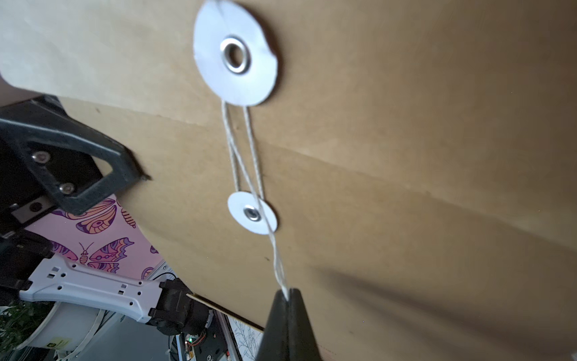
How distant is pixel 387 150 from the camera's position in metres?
0.05

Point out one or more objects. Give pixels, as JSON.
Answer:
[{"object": "thin white string", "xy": [254, 158]}]

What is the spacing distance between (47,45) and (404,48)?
11.8 centimetres

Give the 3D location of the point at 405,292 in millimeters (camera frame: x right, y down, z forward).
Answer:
(43, 38, 85)

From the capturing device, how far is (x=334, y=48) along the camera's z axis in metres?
0.05

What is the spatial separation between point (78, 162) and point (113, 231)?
679 millimetres

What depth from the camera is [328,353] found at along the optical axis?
183 mm

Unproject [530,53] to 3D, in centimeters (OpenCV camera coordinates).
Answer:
(3.8, -1.9, 3.5)

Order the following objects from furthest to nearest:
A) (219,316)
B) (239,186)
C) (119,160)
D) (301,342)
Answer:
(219,316) > (119,160) > (239,186) > (301,342)

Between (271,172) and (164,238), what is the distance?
137 millimetres

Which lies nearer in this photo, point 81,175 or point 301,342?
point 301,342

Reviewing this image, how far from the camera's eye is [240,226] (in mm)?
109

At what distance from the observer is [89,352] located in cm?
69.4

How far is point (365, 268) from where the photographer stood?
8.6 cm

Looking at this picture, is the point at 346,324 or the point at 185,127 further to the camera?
the point at 346,324

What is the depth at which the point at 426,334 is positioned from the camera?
0.10 m

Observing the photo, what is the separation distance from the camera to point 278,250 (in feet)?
0.35

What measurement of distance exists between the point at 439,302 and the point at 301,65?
0.09 metres
